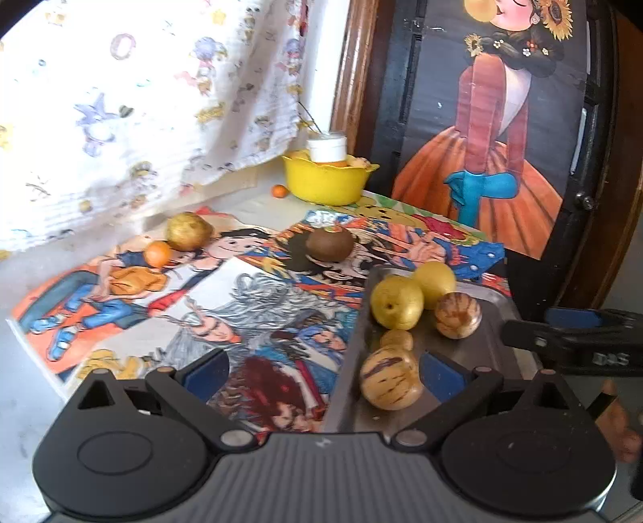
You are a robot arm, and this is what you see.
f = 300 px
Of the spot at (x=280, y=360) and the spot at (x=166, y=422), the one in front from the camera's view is the spot at (x=166, y=422).
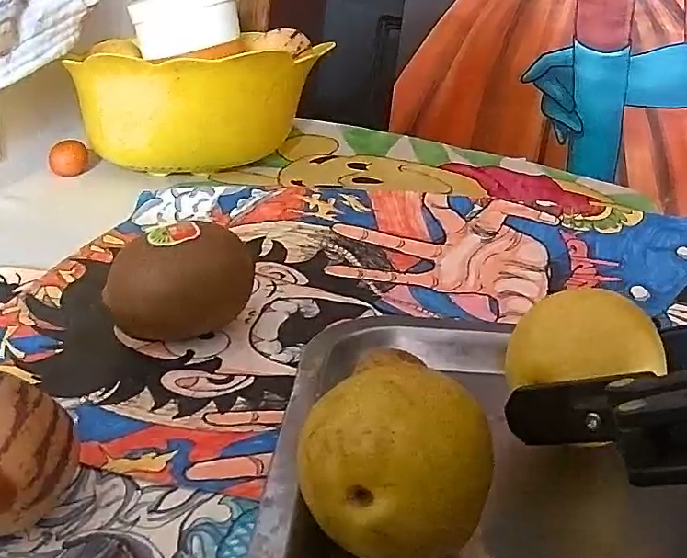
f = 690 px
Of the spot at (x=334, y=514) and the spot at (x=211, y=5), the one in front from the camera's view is the spot at (x=334, y=514).
